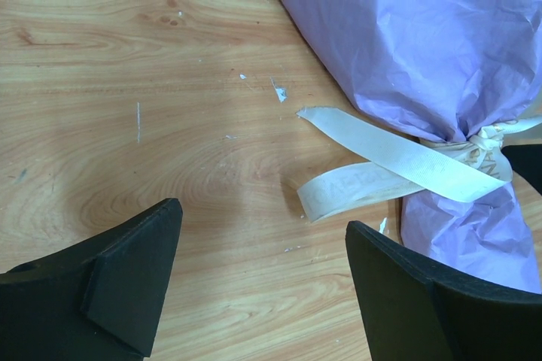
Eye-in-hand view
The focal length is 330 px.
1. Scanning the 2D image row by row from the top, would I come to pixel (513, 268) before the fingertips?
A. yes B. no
B.
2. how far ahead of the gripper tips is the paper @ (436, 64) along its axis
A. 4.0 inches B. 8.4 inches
A.
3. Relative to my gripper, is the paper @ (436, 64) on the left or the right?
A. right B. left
A.
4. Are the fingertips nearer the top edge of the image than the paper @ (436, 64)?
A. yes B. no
B.
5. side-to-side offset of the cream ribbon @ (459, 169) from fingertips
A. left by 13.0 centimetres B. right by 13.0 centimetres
B.
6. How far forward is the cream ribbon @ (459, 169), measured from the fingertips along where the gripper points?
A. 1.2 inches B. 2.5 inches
B.
